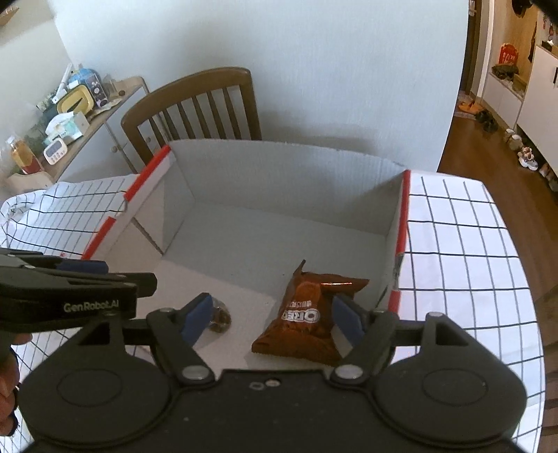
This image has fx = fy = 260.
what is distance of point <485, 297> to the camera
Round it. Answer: 22 centimeters
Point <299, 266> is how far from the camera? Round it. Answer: 26 centimeters
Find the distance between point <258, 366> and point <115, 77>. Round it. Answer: 121 centimeters
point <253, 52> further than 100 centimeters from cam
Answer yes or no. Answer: no
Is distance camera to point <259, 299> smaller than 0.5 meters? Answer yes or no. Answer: yes
